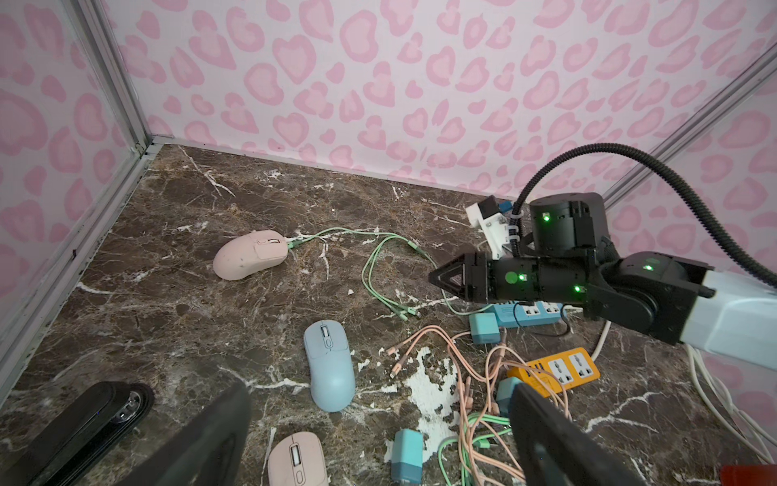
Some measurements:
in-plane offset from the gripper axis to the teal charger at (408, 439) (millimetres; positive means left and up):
[-34, -254]
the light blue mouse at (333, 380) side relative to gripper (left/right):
left
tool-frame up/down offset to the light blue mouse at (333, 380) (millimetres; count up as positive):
-214
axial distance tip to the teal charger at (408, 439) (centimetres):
13
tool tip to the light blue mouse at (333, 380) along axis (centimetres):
17
